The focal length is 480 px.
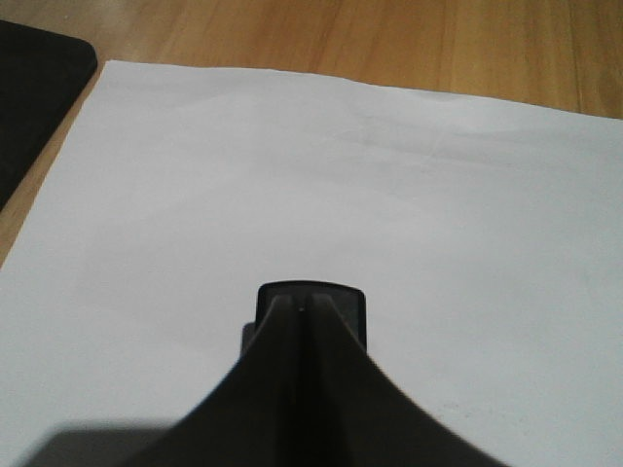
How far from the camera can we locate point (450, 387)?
0.190m

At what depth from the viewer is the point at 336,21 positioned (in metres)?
0.284

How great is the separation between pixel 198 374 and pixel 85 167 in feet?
0.364

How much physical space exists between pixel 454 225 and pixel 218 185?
112mm

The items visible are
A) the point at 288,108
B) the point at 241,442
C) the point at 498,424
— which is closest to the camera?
the point at 241,442

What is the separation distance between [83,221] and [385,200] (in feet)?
0.455

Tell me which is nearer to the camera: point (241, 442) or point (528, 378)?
point (241, 442)

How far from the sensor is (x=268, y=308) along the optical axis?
0.414 ft

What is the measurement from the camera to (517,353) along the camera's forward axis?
19.6 cm

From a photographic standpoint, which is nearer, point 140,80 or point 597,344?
point 597,344

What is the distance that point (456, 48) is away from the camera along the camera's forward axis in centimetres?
27.8

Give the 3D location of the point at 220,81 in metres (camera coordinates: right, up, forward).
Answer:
(-0.043, 0.070, 0.260)

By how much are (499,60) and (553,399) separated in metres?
0.181

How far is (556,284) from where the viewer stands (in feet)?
0.690

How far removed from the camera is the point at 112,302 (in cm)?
20.2

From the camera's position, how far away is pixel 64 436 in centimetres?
17.8

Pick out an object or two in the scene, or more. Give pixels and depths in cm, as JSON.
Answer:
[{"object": "white sheet", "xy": [389, 195], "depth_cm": 23.2}]

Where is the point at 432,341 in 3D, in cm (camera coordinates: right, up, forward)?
(5.4, -5.4, 19.8)
